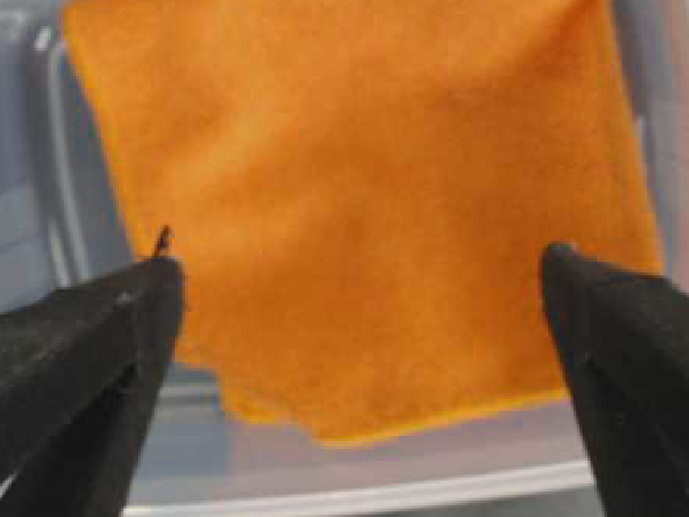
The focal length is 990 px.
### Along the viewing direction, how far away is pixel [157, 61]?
Its depth is about 301mm.

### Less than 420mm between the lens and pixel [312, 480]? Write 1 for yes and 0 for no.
1

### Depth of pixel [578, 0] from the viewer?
Approximately 284mm.

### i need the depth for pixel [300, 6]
Roughly 292mm.

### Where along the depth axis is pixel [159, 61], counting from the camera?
The camera is 301mm from pixel [159, 61].

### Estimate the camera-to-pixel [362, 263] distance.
307mm or so.

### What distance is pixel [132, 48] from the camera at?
Pixel [132, 48] sits about 302mm away.

